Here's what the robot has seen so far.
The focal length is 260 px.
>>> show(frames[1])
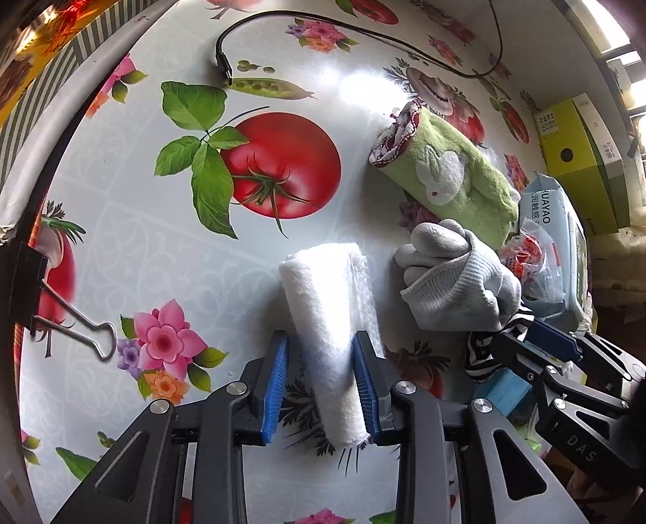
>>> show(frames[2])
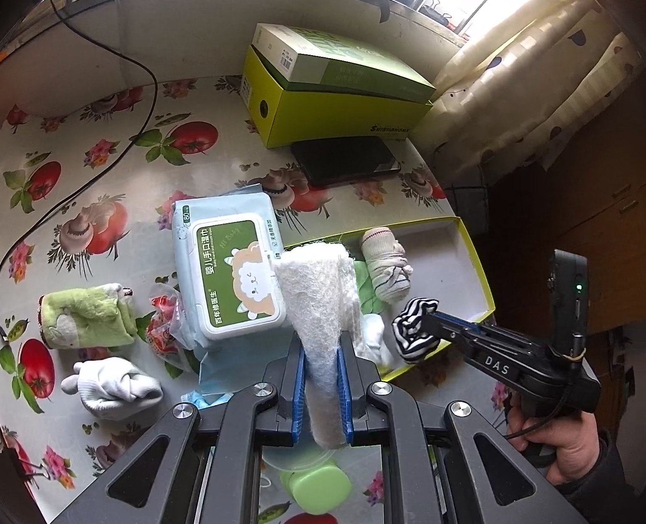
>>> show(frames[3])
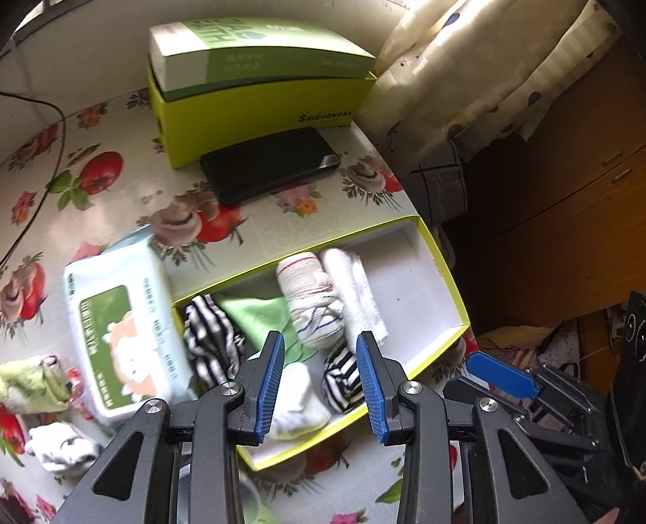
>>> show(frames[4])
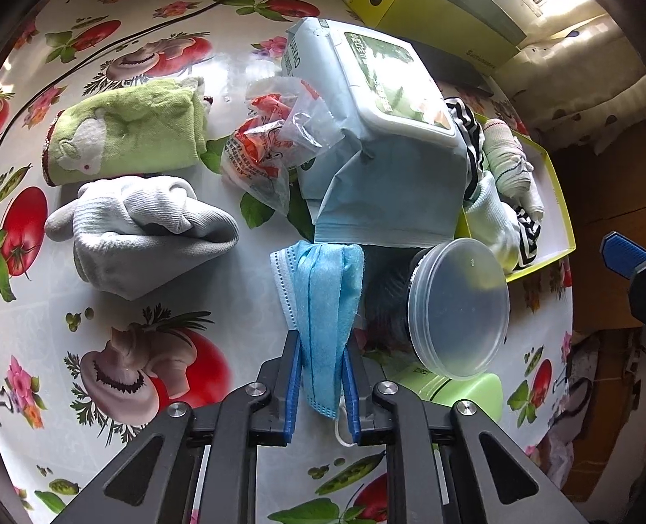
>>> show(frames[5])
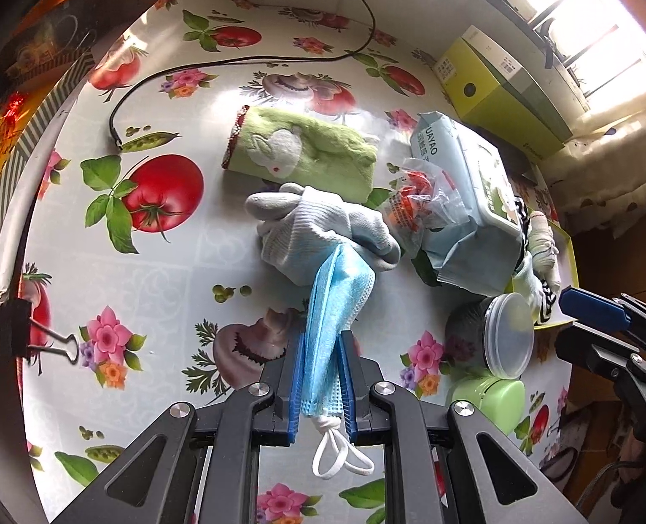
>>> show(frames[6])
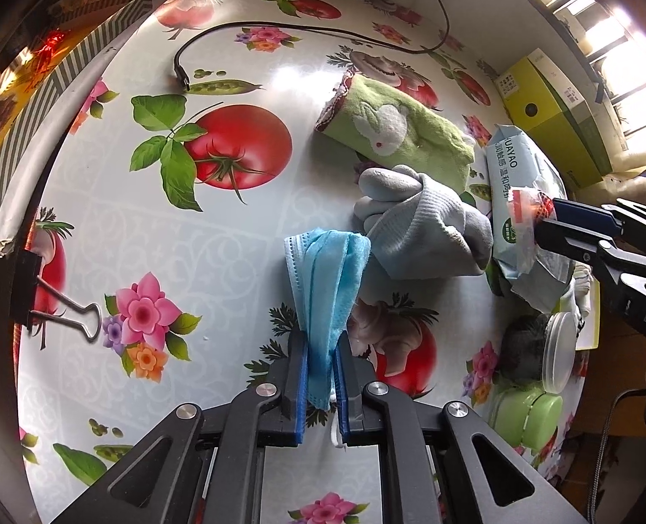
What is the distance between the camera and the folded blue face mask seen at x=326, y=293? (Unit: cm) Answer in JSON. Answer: {"answer_cm": 10.2}
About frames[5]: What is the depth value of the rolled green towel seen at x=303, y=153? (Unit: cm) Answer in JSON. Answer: {"answer_cm": 17.3}
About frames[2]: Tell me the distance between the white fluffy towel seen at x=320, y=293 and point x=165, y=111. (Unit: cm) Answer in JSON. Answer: {"answer_cm": 38.6}
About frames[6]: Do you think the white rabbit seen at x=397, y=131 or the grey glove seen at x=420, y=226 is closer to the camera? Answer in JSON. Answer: {"answer": "grey glove"}
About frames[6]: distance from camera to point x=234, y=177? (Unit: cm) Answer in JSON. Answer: {"answer_cm": 14.0}
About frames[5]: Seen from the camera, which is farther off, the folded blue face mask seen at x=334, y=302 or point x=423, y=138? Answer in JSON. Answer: {"answer": "point x=423, y=138"}
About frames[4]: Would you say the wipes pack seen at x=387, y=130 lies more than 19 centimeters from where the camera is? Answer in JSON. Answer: {"answer": false}
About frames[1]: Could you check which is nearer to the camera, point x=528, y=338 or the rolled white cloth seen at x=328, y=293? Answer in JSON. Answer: {"answer": "rolled white cloth seen at x=328, y=293"}
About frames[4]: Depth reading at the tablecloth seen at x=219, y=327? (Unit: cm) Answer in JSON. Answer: {"answer_cm": 12.9}
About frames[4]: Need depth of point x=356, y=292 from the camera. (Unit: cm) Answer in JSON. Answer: {"answer_cm": 10.5}
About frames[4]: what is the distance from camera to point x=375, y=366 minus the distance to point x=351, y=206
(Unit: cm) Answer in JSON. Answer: {"answer_cm": -3.2}
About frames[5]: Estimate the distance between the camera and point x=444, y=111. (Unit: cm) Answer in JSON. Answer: {"answer_cm": 31.0}
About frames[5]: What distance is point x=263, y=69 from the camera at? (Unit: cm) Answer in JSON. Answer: {"answer_cm": 22.4}
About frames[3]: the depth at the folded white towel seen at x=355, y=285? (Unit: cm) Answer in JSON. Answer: {"answer_cm": 23.9}
